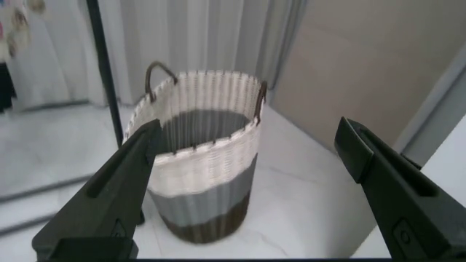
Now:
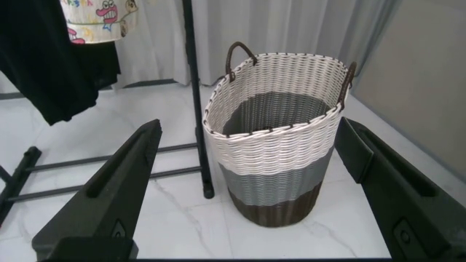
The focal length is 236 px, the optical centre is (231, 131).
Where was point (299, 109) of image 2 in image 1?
[223, 125]
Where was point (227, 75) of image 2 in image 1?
[147, 95]
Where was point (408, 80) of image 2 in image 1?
[311, 92]
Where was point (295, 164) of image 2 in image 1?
[222, 179]
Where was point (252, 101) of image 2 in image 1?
[176, 120]
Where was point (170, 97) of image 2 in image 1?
[85, 119]
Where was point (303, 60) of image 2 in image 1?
[222, 78]
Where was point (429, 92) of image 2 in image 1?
[327, 101]
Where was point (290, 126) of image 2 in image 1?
[213, 144]
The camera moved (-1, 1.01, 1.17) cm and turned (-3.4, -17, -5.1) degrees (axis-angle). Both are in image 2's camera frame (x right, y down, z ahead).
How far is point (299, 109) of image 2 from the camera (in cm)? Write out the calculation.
In image 1: (223, 125)
Lens distortion: small
Corrected for the turn = (223, 125) rotated by (3.4, 17, 5.1) degrees = (296, 113)
Disparity in y = 113 − 109 = 4 px, too small to triangulate
Estimated depth ≈ 89.2 cm
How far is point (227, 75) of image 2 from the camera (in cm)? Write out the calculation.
In image 1: (147, 95)
Lens distortion: small
Corrected for the turn = (147, 95) rotated by (3.4, 17, 5.1) degrees = (224, 79)
Disparity in y = 79 − 75 = 4 px, too small to triangulate
Estimated depth ≈ 64.1 cm
